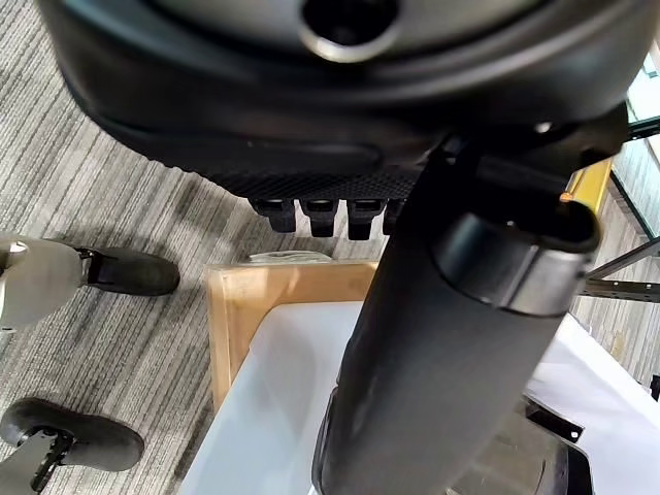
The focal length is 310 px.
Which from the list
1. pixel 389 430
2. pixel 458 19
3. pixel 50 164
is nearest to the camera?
pixel 458 19

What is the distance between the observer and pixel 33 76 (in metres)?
0.45

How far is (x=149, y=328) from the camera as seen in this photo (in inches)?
20.34

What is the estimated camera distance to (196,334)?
0.55 metres

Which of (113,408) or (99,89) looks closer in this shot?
(99,89)

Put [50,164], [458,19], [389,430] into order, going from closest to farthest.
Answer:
[458,19] < [389,430] < [50,164]

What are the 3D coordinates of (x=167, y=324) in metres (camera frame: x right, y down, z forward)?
(-0.294, 0.101, 0.528)

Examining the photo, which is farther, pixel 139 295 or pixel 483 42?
pixel 139 295

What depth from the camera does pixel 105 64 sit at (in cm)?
4.2

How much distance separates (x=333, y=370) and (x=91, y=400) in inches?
20.05

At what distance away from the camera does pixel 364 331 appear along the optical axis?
0.233ft

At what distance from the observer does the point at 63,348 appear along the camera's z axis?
47.3 centimetres

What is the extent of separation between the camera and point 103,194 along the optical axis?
1.595ft

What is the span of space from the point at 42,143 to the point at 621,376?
74.0 cm

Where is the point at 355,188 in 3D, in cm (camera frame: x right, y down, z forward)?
(0.3, -2.0, 8.1)

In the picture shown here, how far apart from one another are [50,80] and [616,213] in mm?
1743

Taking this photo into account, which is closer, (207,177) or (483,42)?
(483,42)

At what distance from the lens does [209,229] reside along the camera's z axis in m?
0.55

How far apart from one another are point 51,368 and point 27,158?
316 mm

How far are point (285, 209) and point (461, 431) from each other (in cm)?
9.8

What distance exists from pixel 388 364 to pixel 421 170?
0.04 meters

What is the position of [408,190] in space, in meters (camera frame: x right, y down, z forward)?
(0.017, -0.019, 0.080)

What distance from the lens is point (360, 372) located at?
0.07 meters
